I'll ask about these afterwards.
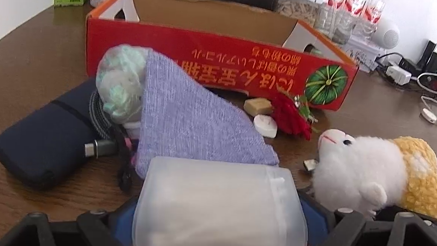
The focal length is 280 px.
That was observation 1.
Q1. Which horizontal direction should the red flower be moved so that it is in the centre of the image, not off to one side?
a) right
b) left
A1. b)

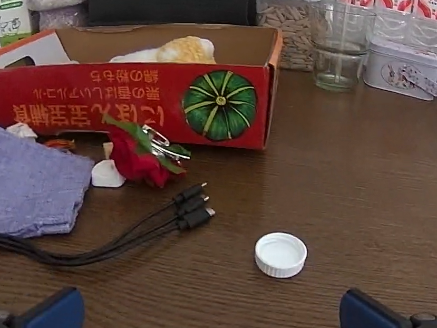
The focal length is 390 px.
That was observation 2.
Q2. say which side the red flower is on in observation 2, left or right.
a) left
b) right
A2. a)

